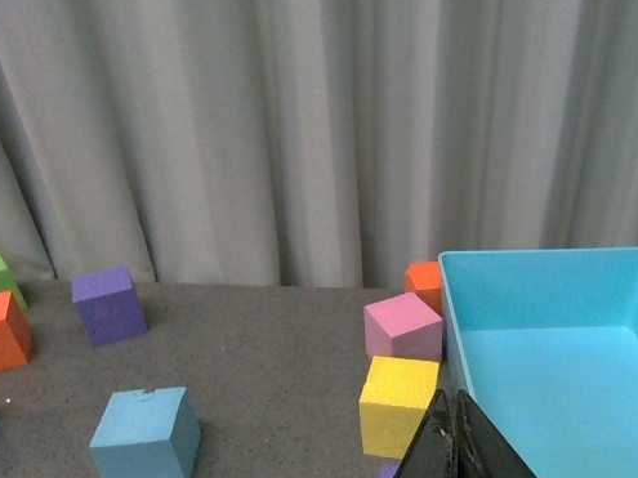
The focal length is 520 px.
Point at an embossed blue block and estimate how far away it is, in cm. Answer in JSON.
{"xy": [146, 437], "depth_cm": 37.8}
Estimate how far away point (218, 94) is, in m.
0.549
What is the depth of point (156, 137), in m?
0.599
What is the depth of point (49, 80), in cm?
53.7
